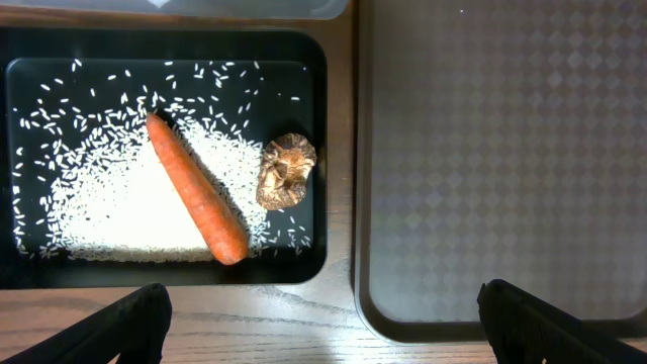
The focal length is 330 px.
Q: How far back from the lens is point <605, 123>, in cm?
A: About 29.1cm from the camera.
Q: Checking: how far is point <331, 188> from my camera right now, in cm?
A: Point <331, 188> sits about 28.4cm away.
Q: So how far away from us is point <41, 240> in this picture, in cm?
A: It's roughly 27.4cm from the lens.
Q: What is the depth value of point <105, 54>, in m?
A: 0.263m, roughly.
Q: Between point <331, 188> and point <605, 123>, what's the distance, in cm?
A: approx 25.3cm
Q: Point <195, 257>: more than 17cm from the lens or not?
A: yes
